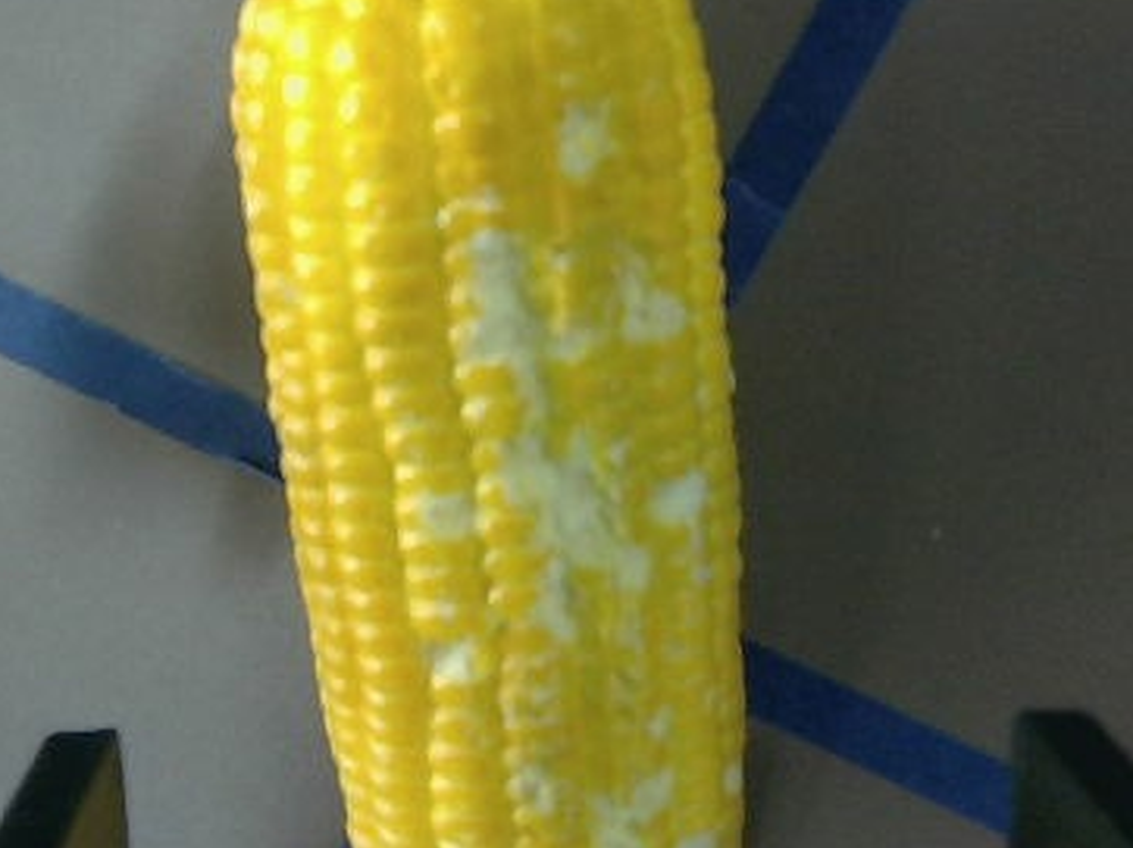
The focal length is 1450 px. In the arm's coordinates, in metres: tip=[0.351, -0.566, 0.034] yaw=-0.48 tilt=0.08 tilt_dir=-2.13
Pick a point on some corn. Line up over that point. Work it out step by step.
Corn: pixel (474, 104)
Where the gripper would land: (556, 754)
Offset right in the image ~ -0.007 m
Offset up in the image ~ 0.073 m
Image right, in the arm's axes = (cos(yaw), sin(yaw)) = (cos(-0.48), sin(-0.48)) = (0.887, -0.462)
Image up, in the arm's axes = (-sin(yaw), cos(yaw)) = (0.462, 0.887)
Move = offset right * image right + offset up * image up = -0.007 * (0.887, -0.462) + 0.073 * (0.462, 0.887) = (0.028, 0.068) m
Goal = tip + move = (0.351, -0.566) + (0.028, 0.068) = (0.379, -0.498) m
Distance to move = sqrt(0.028**2 + 0.068**2) = 0.074 m
Lined up before the move (within 0.02 m)? 0.074 >= 0.02, so no
